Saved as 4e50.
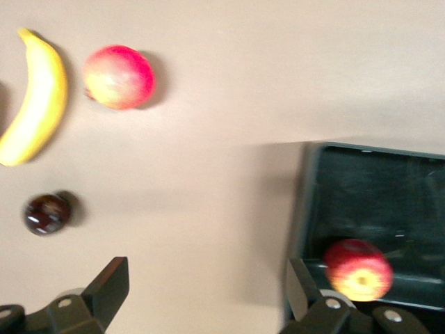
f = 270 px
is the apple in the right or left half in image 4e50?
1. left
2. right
2. right
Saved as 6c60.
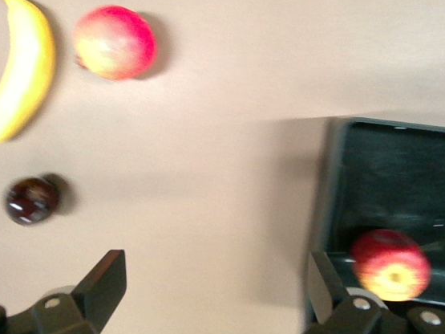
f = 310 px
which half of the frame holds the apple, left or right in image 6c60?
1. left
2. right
2. right
